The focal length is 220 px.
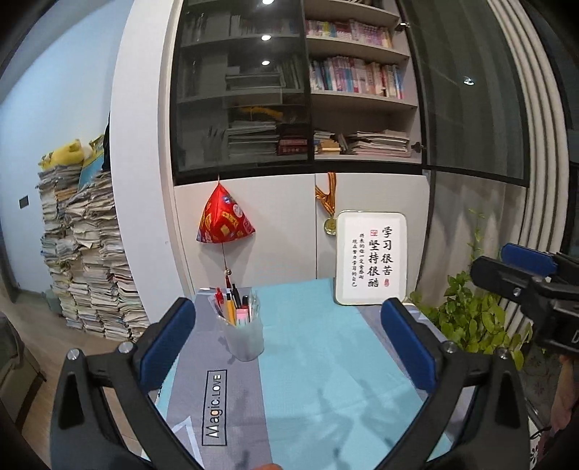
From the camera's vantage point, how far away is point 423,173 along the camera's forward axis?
2.787ft

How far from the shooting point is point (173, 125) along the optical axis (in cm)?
66.3

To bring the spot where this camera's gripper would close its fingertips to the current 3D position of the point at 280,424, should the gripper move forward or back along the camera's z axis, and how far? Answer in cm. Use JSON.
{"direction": "forward", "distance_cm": 11.5}

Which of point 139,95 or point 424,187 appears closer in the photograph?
point 139,95

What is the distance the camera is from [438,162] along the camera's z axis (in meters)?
0.784

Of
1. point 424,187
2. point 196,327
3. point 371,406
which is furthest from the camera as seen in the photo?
point 424,187

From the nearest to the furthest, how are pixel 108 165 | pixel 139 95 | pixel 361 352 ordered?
pixel 361 352 → pixel 139 95 → pixel 108 165

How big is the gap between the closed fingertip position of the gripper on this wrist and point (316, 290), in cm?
51.5

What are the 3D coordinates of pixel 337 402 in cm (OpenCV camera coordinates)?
(7.6, 27.2, 28.2)

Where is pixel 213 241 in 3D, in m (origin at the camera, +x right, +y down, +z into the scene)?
(-0.261, 0.018, 0.720)

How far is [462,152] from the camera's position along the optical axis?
62.9 cm

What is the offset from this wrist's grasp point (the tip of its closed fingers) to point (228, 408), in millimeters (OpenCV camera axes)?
(-102, 247, 140)

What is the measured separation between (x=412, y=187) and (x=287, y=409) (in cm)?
92.2

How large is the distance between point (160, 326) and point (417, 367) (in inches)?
4.30

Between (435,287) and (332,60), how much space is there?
121.9cm

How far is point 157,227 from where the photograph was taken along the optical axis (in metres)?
0.704

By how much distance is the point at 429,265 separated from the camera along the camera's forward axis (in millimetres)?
985

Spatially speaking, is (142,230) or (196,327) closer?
(196,327)

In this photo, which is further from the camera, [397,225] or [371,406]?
[397,225]

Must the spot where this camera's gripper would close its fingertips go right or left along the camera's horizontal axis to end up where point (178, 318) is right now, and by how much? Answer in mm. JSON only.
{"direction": "left", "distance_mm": 52}

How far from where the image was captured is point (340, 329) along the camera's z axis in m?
0.462

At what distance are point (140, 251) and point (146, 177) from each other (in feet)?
0.944

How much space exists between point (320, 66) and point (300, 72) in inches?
8.18

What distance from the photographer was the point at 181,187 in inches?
28.78

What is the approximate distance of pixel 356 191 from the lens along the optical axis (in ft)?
2.697

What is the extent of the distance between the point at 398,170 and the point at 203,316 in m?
0.895

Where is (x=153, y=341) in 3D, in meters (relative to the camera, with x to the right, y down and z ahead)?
(-0.055, 0.042, 0.069)
